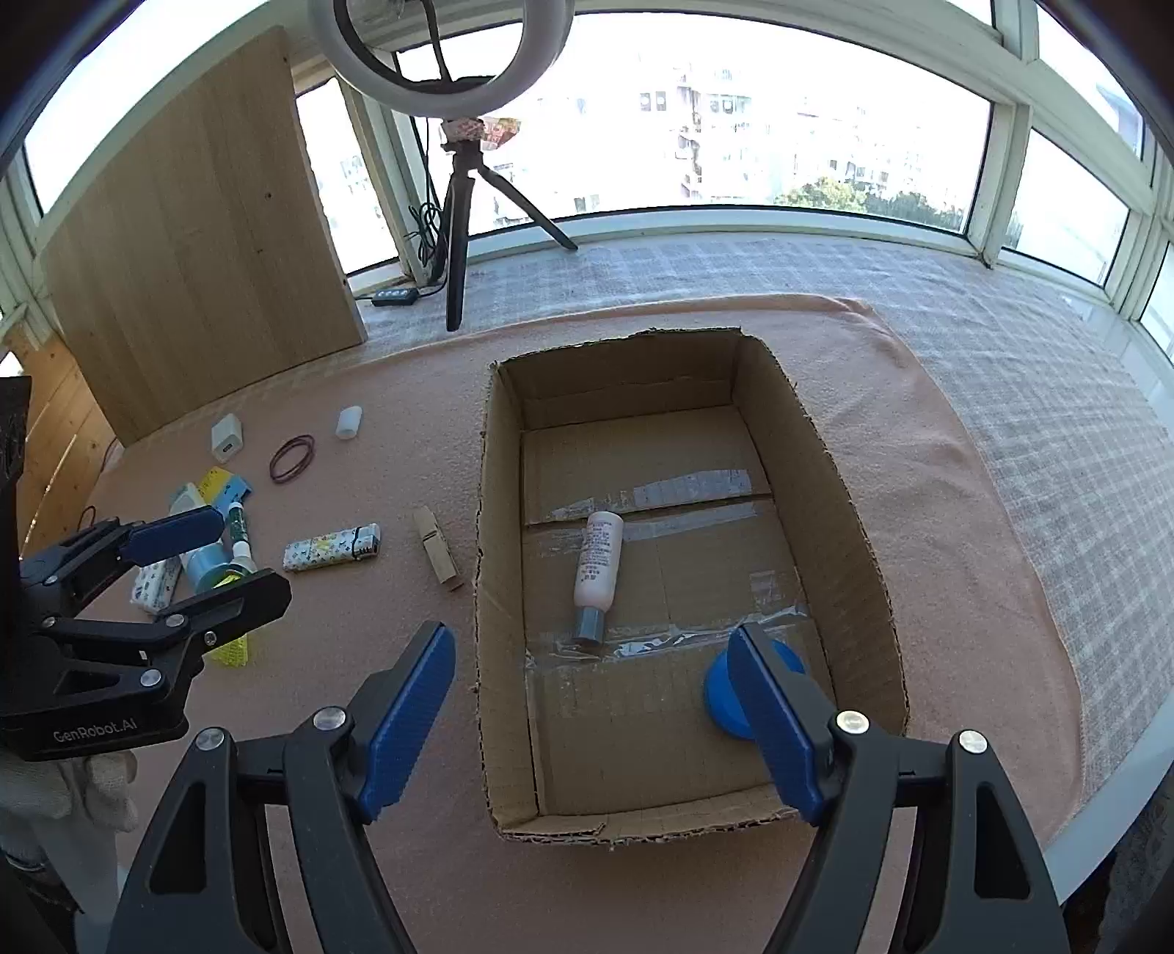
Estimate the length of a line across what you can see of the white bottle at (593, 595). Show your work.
Physical size ≈ 7.3 cm
Edges: (586, 647), (605, 511)
Apparent size = √((605 − 586)² + (647 − 511)²) = 137 px
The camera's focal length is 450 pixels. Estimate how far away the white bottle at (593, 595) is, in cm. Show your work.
Distance from the camera = focal length × physical size / apparent size = 450 × 7.3 / 137 = 24.0 cm
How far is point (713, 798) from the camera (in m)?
0.176
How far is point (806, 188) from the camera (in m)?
0.463
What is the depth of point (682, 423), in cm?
30.1
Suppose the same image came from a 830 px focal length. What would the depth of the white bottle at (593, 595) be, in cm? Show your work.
Distance from the camera = focal length × physical size / apparent size = 830 × 7.3 / 137 = 44.2 cm
